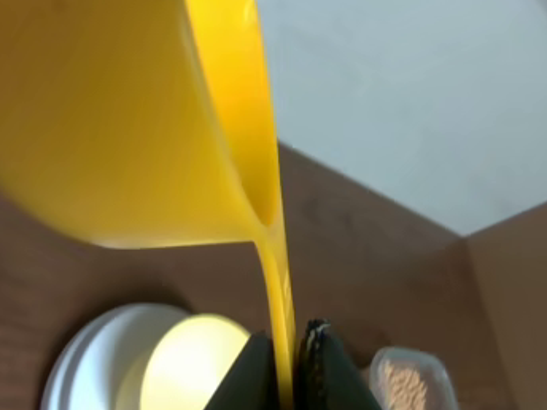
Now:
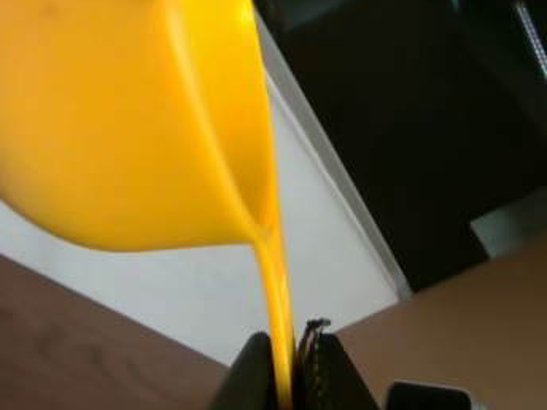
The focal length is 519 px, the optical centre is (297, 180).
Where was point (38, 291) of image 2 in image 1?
[295, 167]
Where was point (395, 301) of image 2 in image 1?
out of view
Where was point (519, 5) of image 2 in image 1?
out of view
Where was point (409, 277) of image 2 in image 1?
out of view
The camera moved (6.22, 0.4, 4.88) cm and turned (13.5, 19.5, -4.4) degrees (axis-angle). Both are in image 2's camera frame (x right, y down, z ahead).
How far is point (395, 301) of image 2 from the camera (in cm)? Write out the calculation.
In image 1: out of view, so can't triangulate
Estimated depth ≈ 98.9 cm
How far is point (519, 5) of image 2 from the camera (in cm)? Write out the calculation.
In image 1: out of view, so can't triangulate
Estimated depth ≈ 237.1 cm
